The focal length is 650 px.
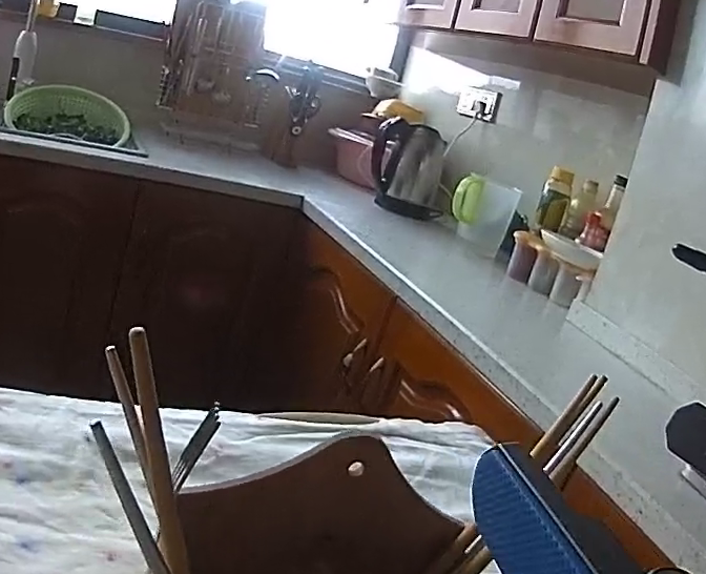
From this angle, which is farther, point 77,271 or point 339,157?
point 339,157

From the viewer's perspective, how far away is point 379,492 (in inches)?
10.73

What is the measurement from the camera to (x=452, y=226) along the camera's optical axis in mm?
1639

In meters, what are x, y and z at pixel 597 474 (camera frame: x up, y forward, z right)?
(-0.196, 0.641, 0.268)

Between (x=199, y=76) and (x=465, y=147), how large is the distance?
78.2 cm

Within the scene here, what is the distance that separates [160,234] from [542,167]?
0.932m

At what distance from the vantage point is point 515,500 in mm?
104

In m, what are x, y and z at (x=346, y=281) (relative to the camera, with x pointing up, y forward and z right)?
(0.011, 1.220, -0.013)

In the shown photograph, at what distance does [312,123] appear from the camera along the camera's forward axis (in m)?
1.832

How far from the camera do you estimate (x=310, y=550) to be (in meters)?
0.267

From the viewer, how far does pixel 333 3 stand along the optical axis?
204.0 centimetres

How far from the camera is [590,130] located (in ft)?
4.651

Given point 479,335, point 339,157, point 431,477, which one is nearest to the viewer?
point 431,477

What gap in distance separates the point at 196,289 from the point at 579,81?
104.1 centimetres

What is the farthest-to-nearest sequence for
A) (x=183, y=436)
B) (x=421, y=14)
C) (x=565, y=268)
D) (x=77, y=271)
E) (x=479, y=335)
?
1. (x=421, y=14)
2. (x=77, y=271)
3. (x=565, y=268)
4. (x=479, y=335)
5. (x=183, y=436)

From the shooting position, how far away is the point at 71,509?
396 millimetres

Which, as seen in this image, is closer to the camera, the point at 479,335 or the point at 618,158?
the point at 479,335

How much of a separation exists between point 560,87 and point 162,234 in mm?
1034

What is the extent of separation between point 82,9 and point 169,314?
0.930 metres

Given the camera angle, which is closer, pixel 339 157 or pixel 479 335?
pixel 479 335

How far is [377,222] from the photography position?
4.557 feet

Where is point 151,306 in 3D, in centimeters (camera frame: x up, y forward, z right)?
(-4.4, 138.8, -44.3)

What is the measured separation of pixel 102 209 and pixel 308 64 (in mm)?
742
